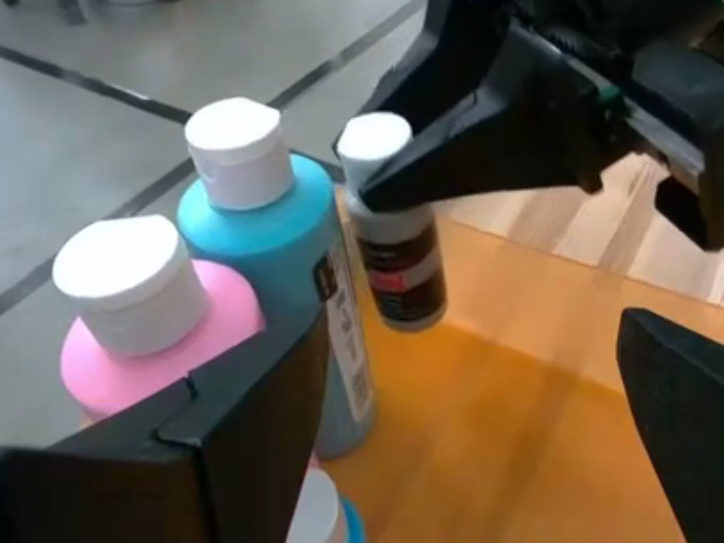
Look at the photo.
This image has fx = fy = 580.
Prompt: In the robot's wrist image, does the tool tip move up or down to aim at the tray at pixel 566,451?
(1) up
(2) down
Response: (2) down

Prompt: If the gripper were to line up with the tray at pixel 566,451, would it shift left or right?
(1) left
(2) right
Response: (2) right

Prompt: Along the approach direction, how far must the gripper still advance to reach the tray at pixel 566,451?
(1) 5.3 centimeters
(2) 52.1 centimeters
(3) 11.4 centimeters
(4) 24.4 centimeters
Response: (3) 11.4 centimeters

